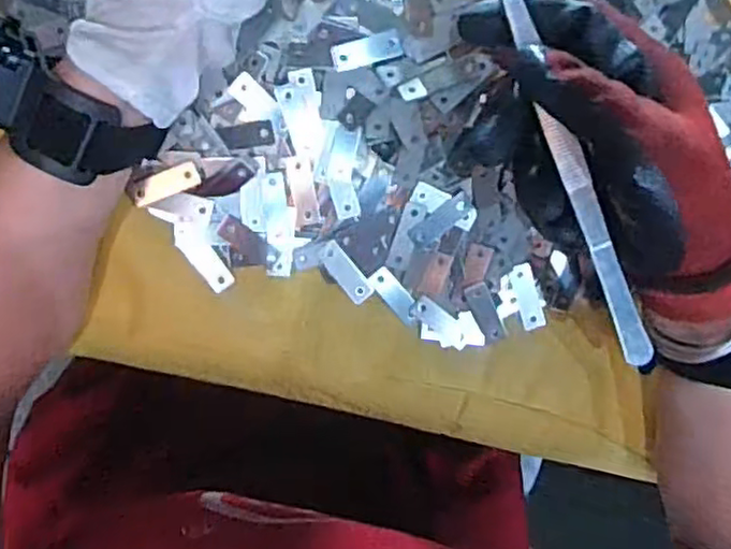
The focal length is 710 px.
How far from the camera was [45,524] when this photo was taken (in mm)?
451

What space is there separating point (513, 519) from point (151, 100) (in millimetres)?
378

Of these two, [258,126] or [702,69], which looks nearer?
[258,126]

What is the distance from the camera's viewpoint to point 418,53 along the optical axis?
0.351 m

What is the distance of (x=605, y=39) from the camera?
0.940 feet

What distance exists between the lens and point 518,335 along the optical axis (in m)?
0.386

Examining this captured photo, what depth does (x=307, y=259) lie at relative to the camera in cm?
36.4

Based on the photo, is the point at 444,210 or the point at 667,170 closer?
the point at 667,170

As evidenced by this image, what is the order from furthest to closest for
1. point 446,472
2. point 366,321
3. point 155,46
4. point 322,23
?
point 446,472, point 366,321, point 322,23, point 155,46

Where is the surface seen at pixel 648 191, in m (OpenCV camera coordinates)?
(0.109, -0.032, 0.277)

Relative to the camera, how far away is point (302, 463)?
19.85 inches

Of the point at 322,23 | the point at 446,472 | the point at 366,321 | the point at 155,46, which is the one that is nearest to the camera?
the point at 155,46

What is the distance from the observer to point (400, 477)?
1.626 ft

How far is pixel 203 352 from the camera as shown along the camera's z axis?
1.195ft

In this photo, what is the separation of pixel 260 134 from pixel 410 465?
0.868ft

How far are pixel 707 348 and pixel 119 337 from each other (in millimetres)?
280

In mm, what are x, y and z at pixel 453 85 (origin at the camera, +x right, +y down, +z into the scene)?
(43, -93, 353)

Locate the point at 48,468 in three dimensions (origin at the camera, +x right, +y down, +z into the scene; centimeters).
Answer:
(-20.6, 12.7, 45.8)

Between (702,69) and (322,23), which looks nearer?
(322,23)

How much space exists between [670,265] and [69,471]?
385 mm

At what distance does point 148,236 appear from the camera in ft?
1.158

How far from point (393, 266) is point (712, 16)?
0.213 m

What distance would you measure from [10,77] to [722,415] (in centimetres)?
34.2
